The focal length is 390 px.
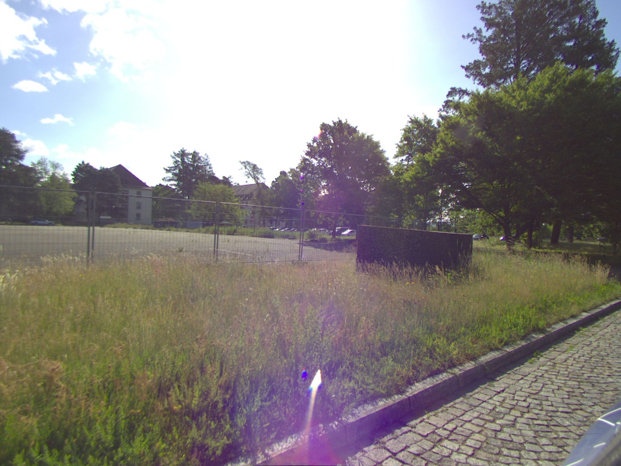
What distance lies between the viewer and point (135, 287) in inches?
234

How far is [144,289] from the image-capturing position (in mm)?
5886

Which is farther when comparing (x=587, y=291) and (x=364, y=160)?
(x=364, y=160)

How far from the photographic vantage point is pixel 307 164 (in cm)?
3840

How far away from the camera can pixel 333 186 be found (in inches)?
1333

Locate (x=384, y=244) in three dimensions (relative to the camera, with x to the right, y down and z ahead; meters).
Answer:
(1.65, 0.25, 8.62)

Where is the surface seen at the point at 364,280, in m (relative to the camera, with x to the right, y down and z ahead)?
(0.87, 0.74, 6.27)

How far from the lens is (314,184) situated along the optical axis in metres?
38.4

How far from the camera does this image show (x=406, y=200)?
31599mm

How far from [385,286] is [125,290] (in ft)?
13.6

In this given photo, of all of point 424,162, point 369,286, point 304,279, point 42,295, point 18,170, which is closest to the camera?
point 42,295

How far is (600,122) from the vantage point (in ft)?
63.6

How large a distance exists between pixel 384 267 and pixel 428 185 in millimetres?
19261

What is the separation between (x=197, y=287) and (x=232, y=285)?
58 cm

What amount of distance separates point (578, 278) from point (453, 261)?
11.9 ft

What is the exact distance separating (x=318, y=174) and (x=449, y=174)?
1738cm

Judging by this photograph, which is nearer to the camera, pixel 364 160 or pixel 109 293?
pixel 109 293

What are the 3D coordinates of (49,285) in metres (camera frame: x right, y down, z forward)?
(-4.08, 0.79, 5.92)

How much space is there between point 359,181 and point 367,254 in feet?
89.4

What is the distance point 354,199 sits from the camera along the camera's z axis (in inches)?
1328

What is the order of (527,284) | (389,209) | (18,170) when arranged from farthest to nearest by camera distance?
(18,170), (389,209), (527,284)

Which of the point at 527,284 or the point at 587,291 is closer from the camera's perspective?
the point at 527,284

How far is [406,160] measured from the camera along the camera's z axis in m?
30.3
